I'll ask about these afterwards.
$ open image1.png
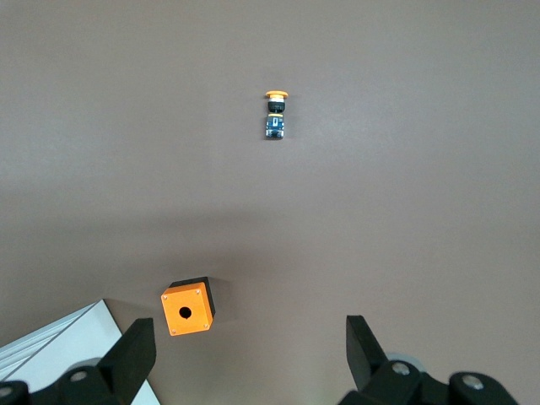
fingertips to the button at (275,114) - 43.9 centimeters.
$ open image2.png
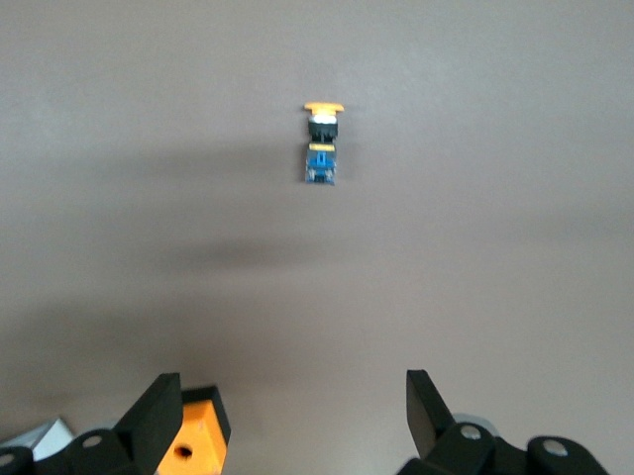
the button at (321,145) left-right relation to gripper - Right.
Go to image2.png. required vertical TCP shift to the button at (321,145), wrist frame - 12.4 centimeters up.
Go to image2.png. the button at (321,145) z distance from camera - 36.8 centimeters.
